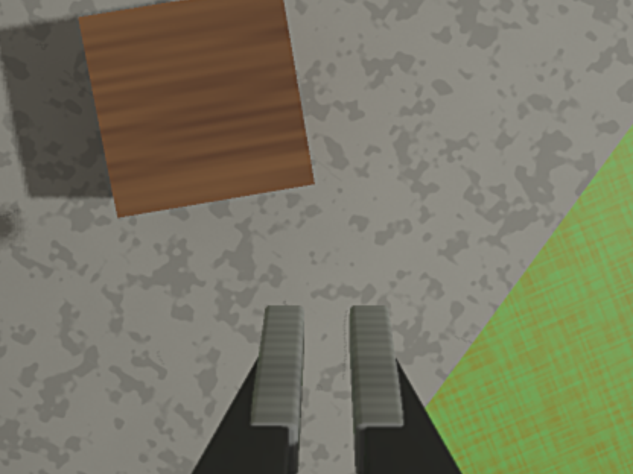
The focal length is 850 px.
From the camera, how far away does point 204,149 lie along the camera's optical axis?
21.2cm

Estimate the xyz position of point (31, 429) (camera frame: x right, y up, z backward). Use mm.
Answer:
(-91, -61, -273)

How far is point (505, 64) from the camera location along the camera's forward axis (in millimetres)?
261

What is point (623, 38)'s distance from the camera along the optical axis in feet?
0.859

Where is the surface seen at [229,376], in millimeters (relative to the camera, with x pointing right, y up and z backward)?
(-28, -44, -273)

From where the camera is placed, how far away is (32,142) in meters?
0.259

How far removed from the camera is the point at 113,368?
27.1 cm

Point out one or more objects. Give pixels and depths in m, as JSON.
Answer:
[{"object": "block", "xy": [197, 101], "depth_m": 0.210}]

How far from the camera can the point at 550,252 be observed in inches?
10.68

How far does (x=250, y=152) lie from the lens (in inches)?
8.35

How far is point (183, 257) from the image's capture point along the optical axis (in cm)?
26.7
